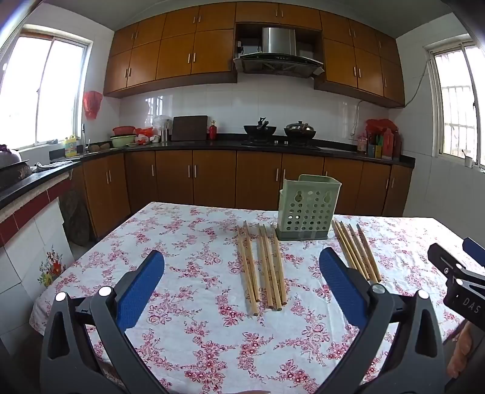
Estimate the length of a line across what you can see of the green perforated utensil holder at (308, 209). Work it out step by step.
Actual size ≈ 15.2 cm
Opposite edges: (303, 240), (312, 175)
Size in pixels = sqrt((312 - 303)^2 + (240 - 175)^2) = 66 px
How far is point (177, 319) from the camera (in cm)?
19.7
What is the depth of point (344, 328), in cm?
17.7
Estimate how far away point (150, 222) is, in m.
0.44
